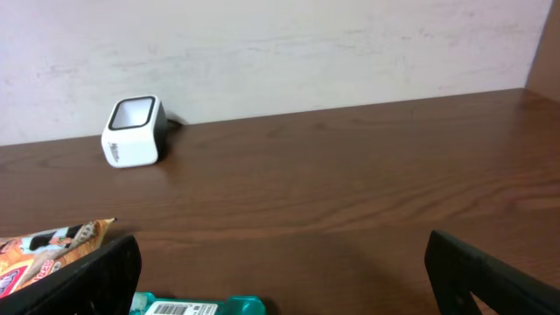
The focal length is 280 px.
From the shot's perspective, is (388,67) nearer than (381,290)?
No

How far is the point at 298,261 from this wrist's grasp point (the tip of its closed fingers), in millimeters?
208

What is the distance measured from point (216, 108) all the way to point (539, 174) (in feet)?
1.764

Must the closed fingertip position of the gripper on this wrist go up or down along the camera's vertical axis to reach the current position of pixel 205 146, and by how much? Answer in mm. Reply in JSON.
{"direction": "up", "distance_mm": 53}

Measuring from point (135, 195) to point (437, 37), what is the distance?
600 mm

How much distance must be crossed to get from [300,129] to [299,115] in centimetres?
7.1

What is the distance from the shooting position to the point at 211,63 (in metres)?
0.550

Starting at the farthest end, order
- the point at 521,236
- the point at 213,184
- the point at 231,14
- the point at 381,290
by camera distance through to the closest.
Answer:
1. the point at 231,14
2. the point at 213,184
3. the point at 521,236
4. the point at 381,290

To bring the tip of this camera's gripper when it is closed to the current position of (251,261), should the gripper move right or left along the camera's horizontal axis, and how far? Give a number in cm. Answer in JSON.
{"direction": "left", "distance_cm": 2.7}

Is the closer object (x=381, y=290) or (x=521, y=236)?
(x=381, y=290)

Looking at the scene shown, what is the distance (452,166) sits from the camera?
0.396 metres

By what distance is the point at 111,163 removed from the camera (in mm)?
477

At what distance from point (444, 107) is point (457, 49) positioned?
0.114m

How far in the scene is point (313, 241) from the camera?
12.16 inches

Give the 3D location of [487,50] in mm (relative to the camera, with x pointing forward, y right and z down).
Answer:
(554, 414, -209)

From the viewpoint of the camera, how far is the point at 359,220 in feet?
1.075

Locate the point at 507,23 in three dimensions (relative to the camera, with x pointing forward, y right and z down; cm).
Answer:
(52.9, 43.3, -25.0)

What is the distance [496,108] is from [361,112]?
0.814ft

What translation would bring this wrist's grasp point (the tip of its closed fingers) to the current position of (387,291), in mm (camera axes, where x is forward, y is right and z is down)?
(156, 98, 86)

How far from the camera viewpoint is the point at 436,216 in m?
0.321

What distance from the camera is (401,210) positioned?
1.098ft

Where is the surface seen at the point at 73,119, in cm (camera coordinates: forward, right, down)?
(60.0, -43.4, -7.8)

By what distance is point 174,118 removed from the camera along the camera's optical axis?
60.7 centimetres

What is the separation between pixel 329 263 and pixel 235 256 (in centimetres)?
9.8

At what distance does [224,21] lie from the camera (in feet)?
1.680

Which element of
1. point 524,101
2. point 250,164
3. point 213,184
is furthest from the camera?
point 524,101

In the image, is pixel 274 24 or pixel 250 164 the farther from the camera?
pixel 274 24
